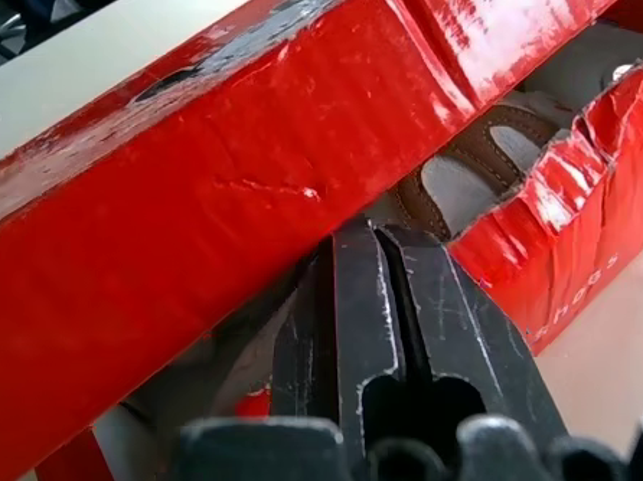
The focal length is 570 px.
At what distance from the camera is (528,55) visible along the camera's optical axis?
9.7 centimetres

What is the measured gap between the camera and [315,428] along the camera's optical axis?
0.206 feet

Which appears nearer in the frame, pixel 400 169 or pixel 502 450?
pixel 502 450

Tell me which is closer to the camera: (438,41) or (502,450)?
(502,450)

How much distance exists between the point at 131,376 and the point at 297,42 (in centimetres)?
5.4

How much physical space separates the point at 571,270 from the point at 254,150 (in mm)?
85

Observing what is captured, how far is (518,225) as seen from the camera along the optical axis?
0.367 ft

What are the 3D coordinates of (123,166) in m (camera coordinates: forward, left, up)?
(0.077, 0.027, 0.010)

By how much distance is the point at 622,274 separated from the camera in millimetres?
173

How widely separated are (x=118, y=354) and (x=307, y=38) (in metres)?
0.05

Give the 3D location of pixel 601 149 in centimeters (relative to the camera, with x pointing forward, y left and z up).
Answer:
(12.0, -6.1, 2.0)

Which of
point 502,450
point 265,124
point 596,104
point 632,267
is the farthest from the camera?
point 632,267

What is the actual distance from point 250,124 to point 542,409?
2.10 inches

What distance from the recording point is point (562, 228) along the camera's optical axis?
0.382 feet

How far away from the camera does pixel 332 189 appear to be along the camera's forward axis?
0.09 metres

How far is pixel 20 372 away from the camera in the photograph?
0.08 metres

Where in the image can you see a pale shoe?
(493,156)

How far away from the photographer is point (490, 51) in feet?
0.31
